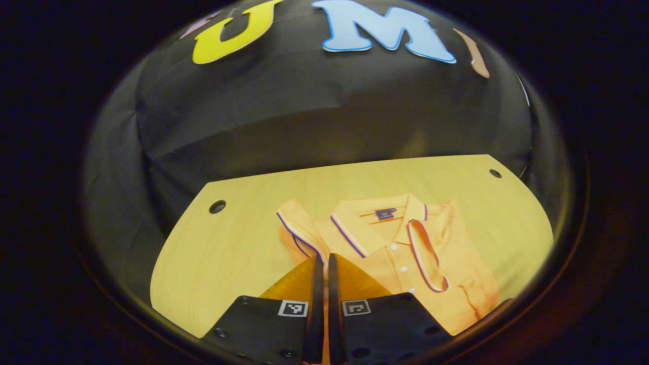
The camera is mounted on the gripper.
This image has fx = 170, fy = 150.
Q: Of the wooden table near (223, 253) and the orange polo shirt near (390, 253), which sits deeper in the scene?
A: The wooden table
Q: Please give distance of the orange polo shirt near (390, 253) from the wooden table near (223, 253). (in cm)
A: Approx. 29.4cm
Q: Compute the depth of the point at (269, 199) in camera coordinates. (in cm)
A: Approx. 37.2cm
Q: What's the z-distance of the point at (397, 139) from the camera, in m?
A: Approx. 0.423m
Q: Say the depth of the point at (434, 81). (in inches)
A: Approx. 11.3in
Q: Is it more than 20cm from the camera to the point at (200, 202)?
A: Yes
